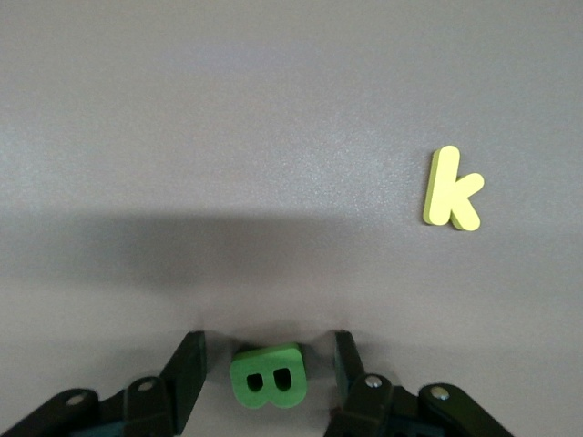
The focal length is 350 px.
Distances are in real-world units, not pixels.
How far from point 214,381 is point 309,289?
0.188ft

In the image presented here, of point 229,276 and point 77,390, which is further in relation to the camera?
point 229,276

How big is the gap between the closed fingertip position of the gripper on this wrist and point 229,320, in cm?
2.6

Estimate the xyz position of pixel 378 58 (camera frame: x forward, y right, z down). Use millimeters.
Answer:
(150, 36, -69)

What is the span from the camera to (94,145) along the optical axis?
149mm

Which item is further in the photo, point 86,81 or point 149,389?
point 86,81

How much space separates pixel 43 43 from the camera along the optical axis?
0.147 m

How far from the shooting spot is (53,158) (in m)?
0.148

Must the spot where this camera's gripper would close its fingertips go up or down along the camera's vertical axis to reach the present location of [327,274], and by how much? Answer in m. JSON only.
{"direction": "up", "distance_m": 0.036}

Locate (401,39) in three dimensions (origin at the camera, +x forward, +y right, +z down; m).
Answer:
(0.150, 0.046, -0.077)

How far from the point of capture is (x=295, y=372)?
146mm

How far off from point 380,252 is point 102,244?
119 millimetres

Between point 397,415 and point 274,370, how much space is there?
0.060 m

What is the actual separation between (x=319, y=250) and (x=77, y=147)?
112mm

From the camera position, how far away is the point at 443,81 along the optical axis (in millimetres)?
151

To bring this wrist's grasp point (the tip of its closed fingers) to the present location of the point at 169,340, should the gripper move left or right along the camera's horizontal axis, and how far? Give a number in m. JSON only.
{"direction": "left", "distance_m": 0.043}

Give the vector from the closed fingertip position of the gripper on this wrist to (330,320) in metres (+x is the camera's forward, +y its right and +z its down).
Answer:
(-0.011, 0.027, -0.016)

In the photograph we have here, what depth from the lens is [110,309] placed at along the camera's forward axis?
0.494ft

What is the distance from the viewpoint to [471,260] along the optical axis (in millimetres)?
153

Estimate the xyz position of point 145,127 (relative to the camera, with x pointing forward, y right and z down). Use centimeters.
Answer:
(14.9, -6.3, -3.9)

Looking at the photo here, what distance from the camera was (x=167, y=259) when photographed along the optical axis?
151 mm

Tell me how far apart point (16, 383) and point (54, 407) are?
71mm

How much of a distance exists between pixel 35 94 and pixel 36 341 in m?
0.106

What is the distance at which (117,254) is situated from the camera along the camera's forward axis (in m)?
0.150

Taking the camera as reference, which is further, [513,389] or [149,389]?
[513,389]
